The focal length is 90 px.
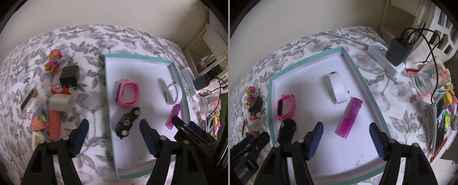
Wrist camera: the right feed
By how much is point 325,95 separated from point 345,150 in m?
0.118

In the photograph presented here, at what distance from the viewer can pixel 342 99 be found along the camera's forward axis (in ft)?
0.492

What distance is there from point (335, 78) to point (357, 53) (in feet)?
0.467

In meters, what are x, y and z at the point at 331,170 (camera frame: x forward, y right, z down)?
(0.131, -0.028, 0.139)

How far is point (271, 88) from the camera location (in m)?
0.176

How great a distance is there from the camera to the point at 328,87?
189mm

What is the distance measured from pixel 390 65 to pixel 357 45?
0.134 meters

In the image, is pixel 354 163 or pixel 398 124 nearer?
pixel 354 163

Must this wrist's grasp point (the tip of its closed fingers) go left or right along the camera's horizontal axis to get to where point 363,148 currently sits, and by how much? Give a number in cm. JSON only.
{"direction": "right", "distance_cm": 3.3}

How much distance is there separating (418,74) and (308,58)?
0.328 metres

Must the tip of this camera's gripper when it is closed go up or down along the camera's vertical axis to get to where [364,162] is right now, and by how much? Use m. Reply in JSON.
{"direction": "down", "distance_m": 0.084}

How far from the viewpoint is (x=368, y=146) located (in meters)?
0.148

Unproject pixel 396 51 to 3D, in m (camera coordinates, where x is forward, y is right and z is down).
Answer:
(0.145, 0.111, -0.106)

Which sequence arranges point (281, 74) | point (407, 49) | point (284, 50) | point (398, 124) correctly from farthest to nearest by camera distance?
point (284, 50) > point (281, 74) > point (398, 124) > point (407, 49)

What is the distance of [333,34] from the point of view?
274 millimetres

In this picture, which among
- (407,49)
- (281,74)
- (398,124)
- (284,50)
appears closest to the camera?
(407,49)

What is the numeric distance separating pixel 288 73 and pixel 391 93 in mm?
274

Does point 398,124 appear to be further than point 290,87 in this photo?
No

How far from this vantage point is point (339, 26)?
295 millimetres

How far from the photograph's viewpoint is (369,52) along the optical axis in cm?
22.2

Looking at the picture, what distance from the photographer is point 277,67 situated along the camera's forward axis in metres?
0.225

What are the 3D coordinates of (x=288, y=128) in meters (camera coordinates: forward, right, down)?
(0.140, -0.113, 0.055)

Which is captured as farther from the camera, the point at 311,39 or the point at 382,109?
the point at 311,39

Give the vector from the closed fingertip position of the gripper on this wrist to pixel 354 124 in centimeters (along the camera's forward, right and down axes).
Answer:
(3.4, 1.6, 0.9)

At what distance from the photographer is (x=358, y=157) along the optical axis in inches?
5.54

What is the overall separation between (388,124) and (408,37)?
190mm

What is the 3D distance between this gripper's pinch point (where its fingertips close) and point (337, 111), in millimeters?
48
